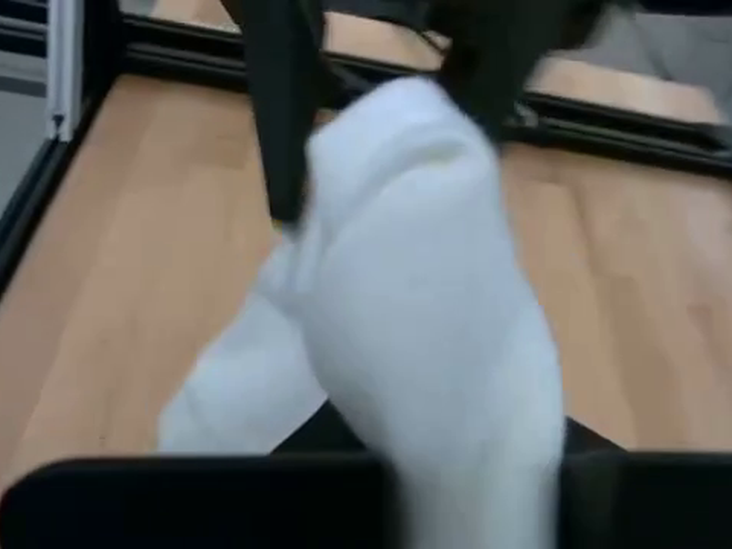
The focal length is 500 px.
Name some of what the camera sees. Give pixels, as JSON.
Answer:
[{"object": "cloth", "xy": [414, 290]}]

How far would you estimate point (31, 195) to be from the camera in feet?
1.26

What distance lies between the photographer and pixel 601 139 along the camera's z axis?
0.55 m

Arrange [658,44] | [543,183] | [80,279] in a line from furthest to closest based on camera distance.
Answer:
[658,44], [543,183], [80,279]

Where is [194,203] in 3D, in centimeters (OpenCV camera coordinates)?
(-14.3, -5.9, 41.1)

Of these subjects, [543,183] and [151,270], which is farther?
[543,183]

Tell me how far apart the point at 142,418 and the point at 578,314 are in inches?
13.60

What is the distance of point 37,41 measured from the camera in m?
0.47

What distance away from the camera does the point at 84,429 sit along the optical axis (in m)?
0.30

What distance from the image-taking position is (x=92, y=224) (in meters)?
0.38

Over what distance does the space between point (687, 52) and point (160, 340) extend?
9.878 ft

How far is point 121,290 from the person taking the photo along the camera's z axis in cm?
35.6

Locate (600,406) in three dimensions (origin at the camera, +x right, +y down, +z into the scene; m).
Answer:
(0.179, 0.101, 0.376)

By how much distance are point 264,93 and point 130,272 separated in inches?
11.77

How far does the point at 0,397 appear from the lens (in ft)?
0.99

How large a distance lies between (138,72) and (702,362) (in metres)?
0.59

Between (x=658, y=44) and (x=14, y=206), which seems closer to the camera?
(x=14, y=206)

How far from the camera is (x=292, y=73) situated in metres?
0.11
